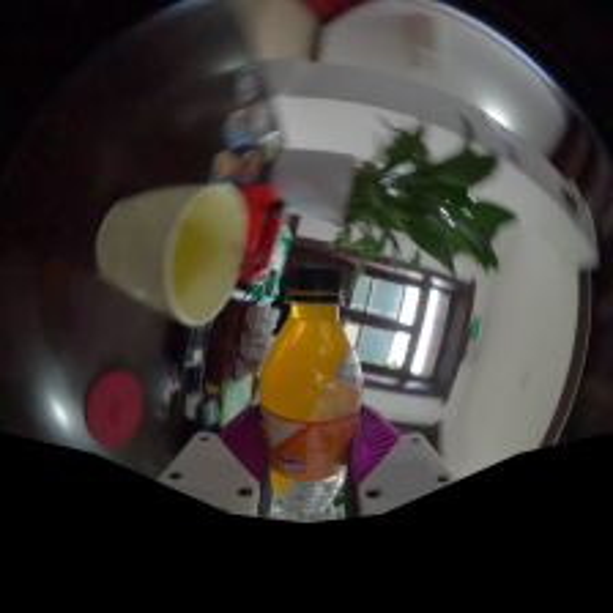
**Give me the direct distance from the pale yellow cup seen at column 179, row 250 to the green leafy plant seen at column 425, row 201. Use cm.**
They're about 38.4 centimetres apart.

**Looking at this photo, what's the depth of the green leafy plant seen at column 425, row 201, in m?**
About 0.352 metres.

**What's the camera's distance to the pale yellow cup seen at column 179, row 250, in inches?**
Around 6.6 inches.

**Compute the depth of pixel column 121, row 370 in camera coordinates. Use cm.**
That's 16.7 centimetres.

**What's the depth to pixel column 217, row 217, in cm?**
I'd estimate 16.3 centimetres.

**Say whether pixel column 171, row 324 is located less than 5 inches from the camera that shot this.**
No.

